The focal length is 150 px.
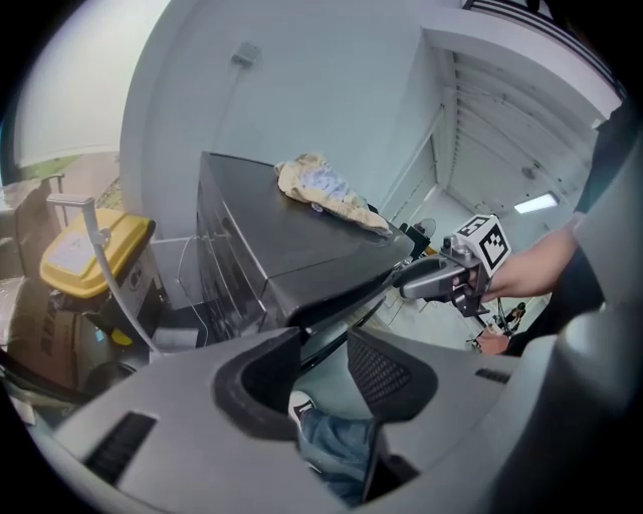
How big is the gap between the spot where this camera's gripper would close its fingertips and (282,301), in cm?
4.2

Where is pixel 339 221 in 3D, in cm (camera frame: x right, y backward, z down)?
(3.5, -29.6, -6.8)

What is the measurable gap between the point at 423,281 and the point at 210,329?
99.4cm

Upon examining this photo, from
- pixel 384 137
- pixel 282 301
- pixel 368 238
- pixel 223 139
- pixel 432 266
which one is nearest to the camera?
pixel 282 301

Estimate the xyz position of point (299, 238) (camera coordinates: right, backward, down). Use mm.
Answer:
(-25, -175, -20)

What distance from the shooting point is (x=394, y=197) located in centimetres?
269.4

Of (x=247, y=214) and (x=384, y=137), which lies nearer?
(x=247, y=214)

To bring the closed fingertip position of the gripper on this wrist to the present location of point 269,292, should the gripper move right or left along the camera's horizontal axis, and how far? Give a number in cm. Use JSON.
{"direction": "left", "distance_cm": 4.7}

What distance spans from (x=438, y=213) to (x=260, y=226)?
19.087 feet

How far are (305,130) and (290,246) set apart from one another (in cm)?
84.2

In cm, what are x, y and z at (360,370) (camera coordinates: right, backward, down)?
(2.7, -8.8, 8.0)

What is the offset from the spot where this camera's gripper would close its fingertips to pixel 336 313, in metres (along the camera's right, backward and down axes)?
(0.005, -0.020, -0.001)

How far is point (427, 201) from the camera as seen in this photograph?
4.388 metres

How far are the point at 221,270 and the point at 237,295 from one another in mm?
68

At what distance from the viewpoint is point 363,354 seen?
86mm

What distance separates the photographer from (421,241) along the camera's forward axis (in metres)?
2.530

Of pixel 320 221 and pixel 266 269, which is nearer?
pixel 266 269

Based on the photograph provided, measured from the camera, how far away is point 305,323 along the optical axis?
119mm

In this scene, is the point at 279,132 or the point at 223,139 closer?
the point at 223,139

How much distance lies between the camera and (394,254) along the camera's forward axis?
295mm

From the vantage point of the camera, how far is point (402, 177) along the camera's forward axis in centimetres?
172.2

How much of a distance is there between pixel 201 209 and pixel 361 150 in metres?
1.177

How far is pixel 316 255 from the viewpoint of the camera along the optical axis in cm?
16.3

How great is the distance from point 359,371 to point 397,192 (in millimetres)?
3165

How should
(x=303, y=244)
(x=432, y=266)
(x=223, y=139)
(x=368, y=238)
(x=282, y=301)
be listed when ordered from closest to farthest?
(x=282, y=301) → (x=303, y=244) → (x=432, y=266) → (x=368, y=238) → (x=223, y=139)

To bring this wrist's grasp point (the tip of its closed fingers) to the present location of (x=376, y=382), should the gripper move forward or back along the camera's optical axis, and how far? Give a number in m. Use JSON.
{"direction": "back", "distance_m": 0.038}

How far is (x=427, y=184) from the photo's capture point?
3.468 m
